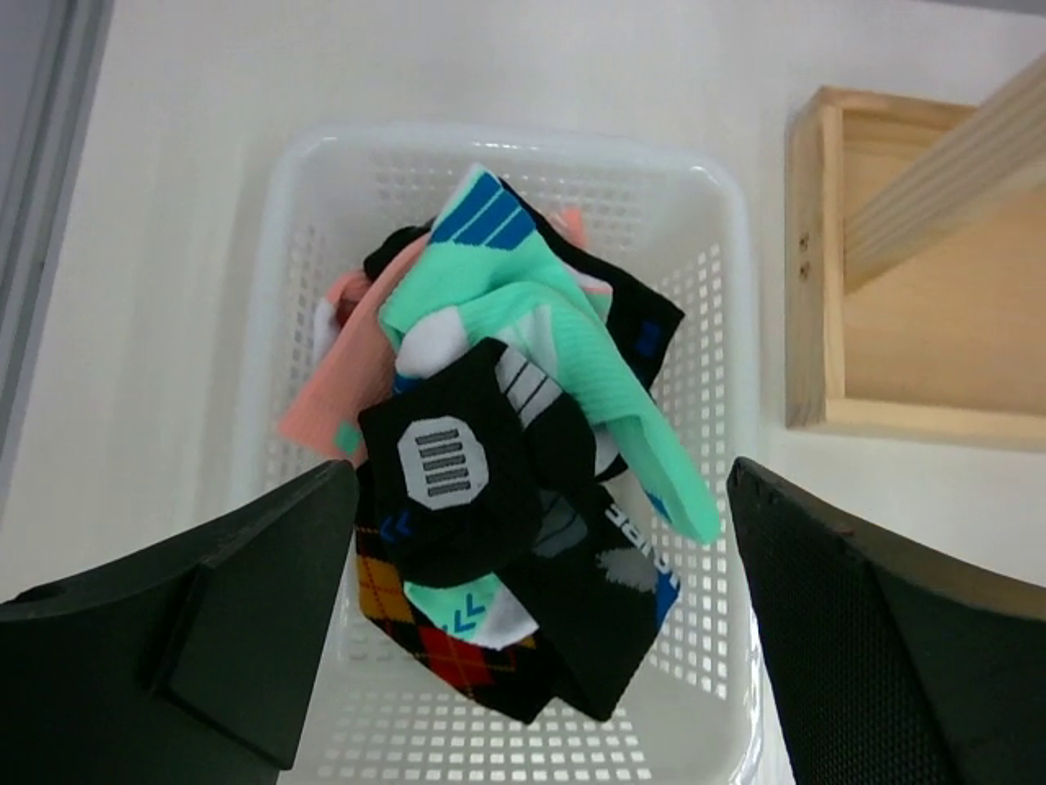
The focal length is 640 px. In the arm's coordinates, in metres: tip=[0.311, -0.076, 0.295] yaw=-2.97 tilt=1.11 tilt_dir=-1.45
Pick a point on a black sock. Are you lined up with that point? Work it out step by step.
Black sock: at (455, 486)
Going straight down, the gripper lands at: (503, 516)
Offset right in the image ≈ -0.025 m
Offset up in the image ≈ 0.014 m
Image right, in the arm's axes = (cos(yaw), sin(yaw)) = (cos(-2.97), sin(-2.97)) = (-0.985, -0.171)
Image up, in the arm's axes = (-sin(yaw), cos(yaw)) = (0.171, -0.985)
Move = offset right × image right + offset up × image up = -0.025 × (-0.985, -0.171) + 0.014 × (0.171, -0.985) = (0.027, -0.010) m
New position = tip + move = (0.311, -0.076) + (0.027, -0.010) = (0.338, -0.086) m
Distance to move = √(0.027² + (-0.010)²) = 0.029 m
Lined up (within 0.02 m)? 0.029 ≥ 0.02, so no
